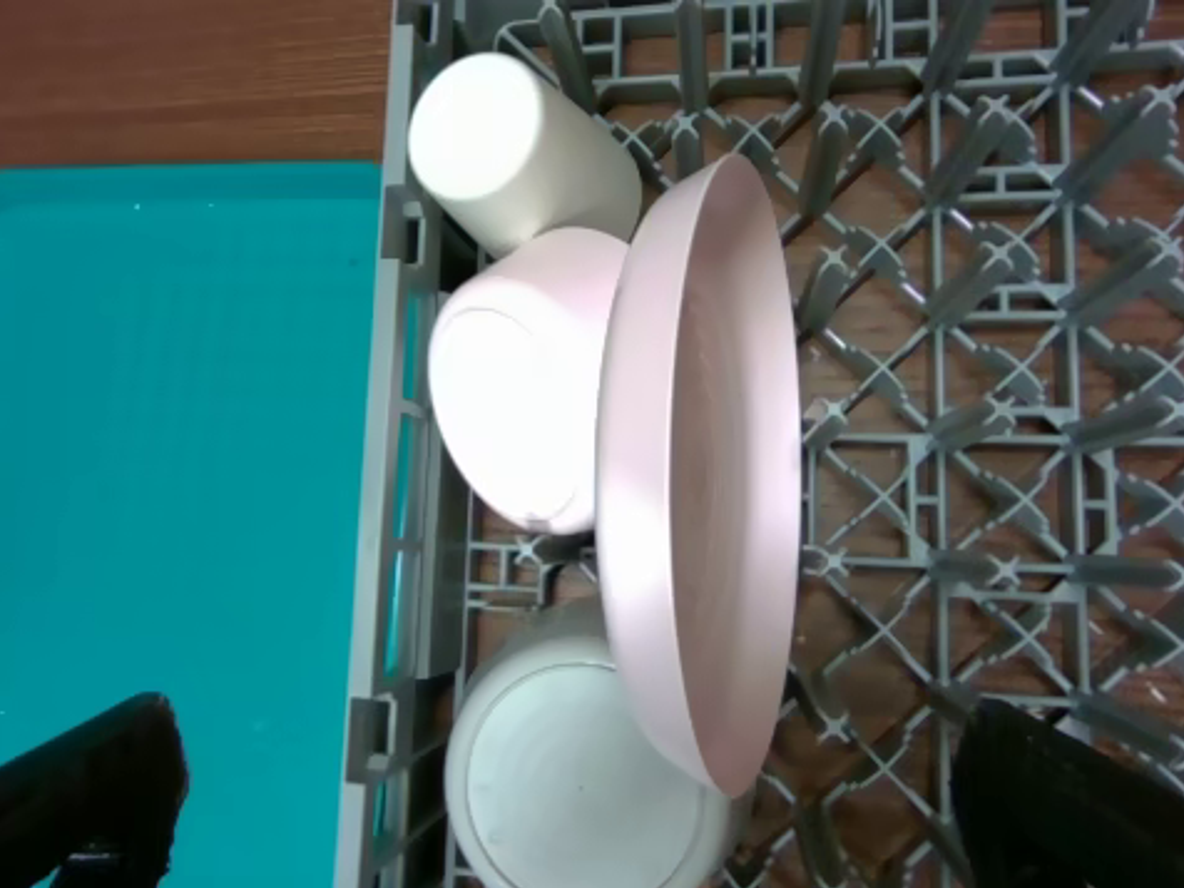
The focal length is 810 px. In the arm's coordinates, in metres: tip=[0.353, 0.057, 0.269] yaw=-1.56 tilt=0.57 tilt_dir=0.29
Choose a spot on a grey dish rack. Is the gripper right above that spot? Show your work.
Grey dish rack: at (1065, 172)
Where the gripper would land: (632, 649)
Error right in the picture ≈ 0.167 m
Error up in the picture ≈ 0.177 m
Picture right, in the arm's axes = (cos(yaw), sin(yaw)) = (cos(-1.56), sin(-1.56)) = (0.011, -1.000)
Picture up, in the arm's axes = (-sin(yaw), cos(yaw)) = (1.000, 0.011)
Move = error right · picture right + error up · picture up = 0.167 · (0.011, -1.000) + 0.177 · (1.000, 0.011) = (0.179, -0.165) m
Goal = tip + move = (0.353, 0.057) + (0.179, -0.165) = (0.532, -0.108) m
Distance to move = √(0.179² + (-0.165)²) = 0.243 m
Lined up (within 0.02 m)? 0.243 ≥ 0.02, so no
